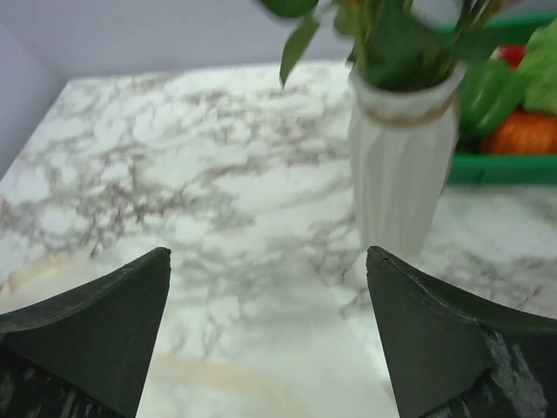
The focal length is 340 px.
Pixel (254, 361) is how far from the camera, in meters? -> That's 0.379 meters.
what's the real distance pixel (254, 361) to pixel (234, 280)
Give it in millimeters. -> About 101 millimeters, straight-line.
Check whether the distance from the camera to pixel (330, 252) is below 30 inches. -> yes
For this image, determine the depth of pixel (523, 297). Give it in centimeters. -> Depth: 34.7 centimeters.
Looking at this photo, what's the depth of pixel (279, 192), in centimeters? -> Approximately 48.5 centimeters.
